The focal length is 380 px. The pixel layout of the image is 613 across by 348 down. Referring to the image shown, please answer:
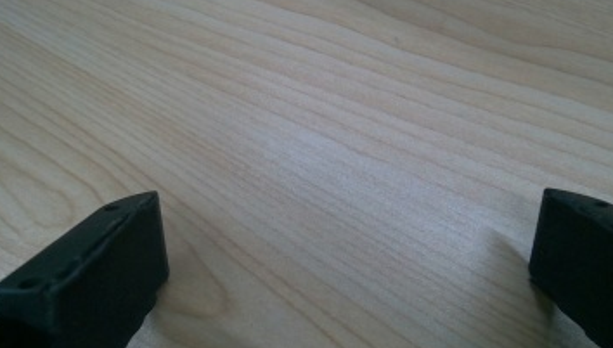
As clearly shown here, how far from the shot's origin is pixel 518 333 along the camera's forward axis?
0.293 feet

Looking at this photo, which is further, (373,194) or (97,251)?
(373,194)

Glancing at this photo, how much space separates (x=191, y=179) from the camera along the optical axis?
4.32 inches

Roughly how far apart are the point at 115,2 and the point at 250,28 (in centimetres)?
5.4

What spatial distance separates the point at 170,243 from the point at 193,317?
0.021 metres

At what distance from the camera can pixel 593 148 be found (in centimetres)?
11.3

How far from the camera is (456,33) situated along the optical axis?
0.135m

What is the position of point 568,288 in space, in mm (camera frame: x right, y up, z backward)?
(53, -23, -74)

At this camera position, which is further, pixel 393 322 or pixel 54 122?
pixel 54 122

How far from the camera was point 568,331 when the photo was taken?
89 mm

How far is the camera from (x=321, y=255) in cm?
9.9

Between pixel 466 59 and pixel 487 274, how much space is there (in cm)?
7.4

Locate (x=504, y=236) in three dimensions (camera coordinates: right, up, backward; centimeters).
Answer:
(5.4, -1.7, -10.0)

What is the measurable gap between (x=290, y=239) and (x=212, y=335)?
0.030 metres

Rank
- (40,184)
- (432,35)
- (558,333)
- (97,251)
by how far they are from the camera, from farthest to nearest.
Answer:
(432,35)
(40,184)
(558,333)
(97,251)

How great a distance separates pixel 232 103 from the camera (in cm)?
12.2

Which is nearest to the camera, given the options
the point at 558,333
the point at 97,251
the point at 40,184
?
the point at 97,251

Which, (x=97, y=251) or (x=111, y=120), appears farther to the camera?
(x=111, y=120)

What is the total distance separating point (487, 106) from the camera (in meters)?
0.120

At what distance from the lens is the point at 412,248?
99mm

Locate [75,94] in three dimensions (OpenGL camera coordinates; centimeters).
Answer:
(-7.6, 2.6, -12.4)

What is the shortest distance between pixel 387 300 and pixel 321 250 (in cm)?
2.1

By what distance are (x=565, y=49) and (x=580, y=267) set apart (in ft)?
0.311
